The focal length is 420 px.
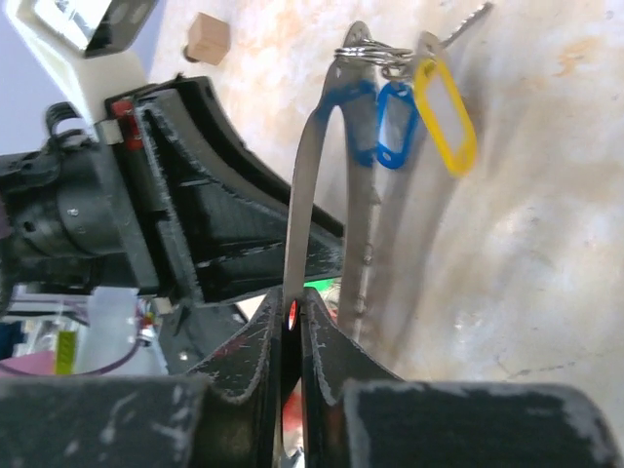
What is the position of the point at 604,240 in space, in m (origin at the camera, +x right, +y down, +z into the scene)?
(0.098, 0.002, 0.142)

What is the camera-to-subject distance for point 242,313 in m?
0.327

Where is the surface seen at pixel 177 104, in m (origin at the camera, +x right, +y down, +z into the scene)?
(-0.056, -0.054, 0.175)

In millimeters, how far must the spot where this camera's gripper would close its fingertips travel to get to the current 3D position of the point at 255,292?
61

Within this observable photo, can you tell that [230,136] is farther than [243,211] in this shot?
Yes

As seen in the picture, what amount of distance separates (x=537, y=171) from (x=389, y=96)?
76 mm

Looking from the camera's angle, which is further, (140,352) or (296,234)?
(140,352)

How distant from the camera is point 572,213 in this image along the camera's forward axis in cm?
15.0

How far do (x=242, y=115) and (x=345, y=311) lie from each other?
8.48 inches

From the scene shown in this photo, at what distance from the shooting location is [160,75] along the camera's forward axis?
56.2 cm

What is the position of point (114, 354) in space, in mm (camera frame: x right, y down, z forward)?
(-275, 168, 578)

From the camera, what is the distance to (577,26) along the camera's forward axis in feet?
0.510

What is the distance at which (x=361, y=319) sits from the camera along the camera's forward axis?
0.225m

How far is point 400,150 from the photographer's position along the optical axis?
21.1 centimetres

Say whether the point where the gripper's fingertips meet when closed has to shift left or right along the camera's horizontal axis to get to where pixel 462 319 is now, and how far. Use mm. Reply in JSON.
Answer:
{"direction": "right", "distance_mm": 70}

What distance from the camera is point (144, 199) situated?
18.6 cm

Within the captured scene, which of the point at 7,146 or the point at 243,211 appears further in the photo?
the point at 7,146

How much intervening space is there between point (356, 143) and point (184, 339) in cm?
26.9

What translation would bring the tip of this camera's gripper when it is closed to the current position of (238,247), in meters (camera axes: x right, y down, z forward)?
(-0.029, -0.015, 0.052)

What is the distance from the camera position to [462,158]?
6.97 inches

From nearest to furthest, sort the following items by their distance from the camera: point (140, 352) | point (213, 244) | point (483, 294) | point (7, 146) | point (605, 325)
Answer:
1. point (605, 325)
2. point (483, 294)
3. point (213, 244)
4. point (140, 352)
5. point (7, 146)

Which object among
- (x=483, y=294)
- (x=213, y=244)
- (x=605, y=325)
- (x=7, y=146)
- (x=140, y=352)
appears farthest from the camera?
(x=7, y=146)

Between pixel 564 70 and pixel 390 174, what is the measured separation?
0.088 m

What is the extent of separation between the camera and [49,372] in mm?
801

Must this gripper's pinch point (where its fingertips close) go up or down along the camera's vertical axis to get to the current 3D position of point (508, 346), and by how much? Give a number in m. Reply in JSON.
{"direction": "down", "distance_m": 0.022}

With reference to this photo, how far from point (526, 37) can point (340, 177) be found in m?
0.117

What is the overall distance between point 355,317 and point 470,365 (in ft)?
0.218
